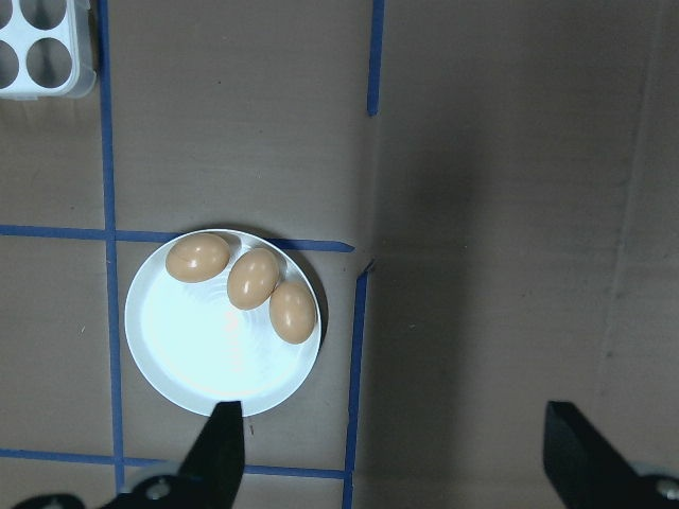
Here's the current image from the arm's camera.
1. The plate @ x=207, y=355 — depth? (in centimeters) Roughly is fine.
47 centimeters
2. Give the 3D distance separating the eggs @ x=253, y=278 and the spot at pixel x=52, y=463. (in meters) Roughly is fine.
0.31 meters
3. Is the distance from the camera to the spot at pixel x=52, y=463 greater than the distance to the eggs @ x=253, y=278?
Yes
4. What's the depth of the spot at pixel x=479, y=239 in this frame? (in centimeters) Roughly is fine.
45 centimeters
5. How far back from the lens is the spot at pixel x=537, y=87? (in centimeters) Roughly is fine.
42 centimeters
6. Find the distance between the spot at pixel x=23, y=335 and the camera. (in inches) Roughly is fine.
19 inches
